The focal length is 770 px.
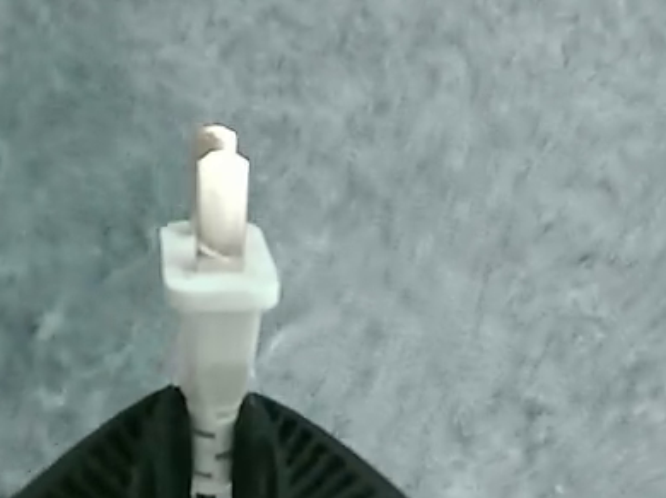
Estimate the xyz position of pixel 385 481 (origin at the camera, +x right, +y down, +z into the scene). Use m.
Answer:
(0.007, 0.032, 0.106)

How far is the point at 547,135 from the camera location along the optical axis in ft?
0.798

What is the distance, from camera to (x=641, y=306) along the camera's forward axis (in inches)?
9.21

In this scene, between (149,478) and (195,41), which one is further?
(195,41)

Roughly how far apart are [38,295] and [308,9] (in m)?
0.116

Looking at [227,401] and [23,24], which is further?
[23,24]

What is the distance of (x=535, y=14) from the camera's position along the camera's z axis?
255 millimetres

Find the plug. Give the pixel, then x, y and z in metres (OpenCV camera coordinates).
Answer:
(214, 299), at (-0.017, 0.007, 0.108)

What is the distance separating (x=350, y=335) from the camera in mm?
208

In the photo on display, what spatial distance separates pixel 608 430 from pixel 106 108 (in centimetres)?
16.4

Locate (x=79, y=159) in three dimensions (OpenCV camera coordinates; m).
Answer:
(-0.066, -0.023, 0.201)

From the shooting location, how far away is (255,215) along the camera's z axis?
210mm

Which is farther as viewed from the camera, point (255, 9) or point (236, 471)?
point (255, 9)

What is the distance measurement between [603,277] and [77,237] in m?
0.150

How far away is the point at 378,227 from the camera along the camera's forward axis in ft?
0.721

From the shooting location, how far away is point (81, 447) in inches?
4.29

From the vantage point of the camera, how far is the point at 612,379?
0.224 meters

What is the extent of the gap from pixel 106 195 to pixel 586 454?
0.483 feet
